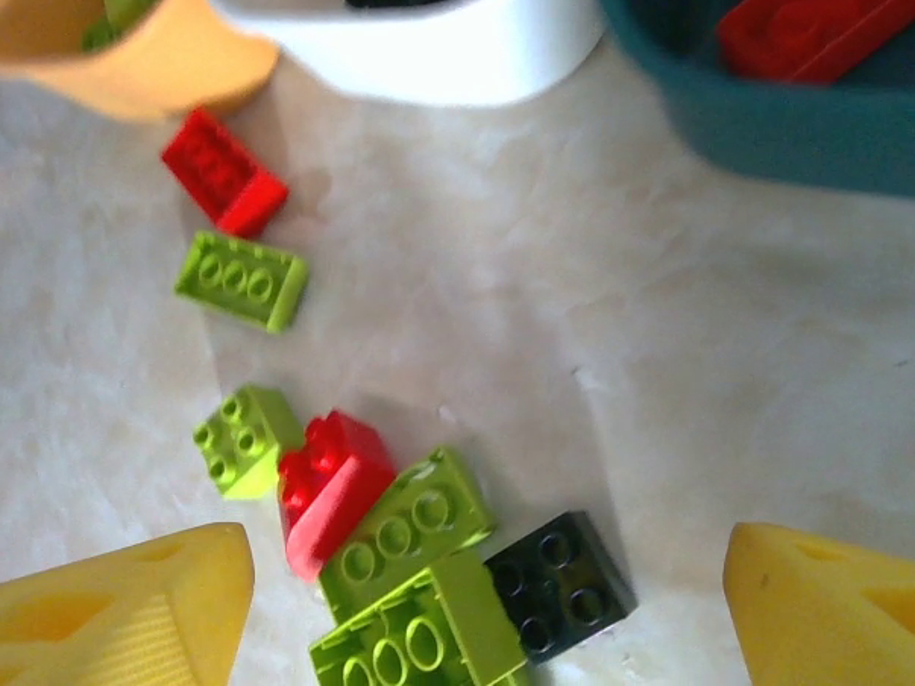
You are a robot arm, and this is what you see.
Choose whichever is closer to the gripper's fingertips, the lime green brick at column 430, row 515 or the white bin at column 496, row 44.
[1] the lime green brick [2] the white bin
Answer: [1]
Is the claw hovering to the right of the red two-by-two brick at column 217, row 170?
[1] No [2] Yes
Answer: [2]
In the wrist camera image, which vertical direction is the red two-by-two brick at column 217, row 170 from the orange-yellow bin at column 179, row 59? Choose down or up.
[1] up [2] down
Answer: [2]
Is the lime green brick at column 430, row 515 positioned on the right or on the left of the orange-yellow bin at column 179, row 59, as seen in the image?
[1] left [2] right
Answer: [2]
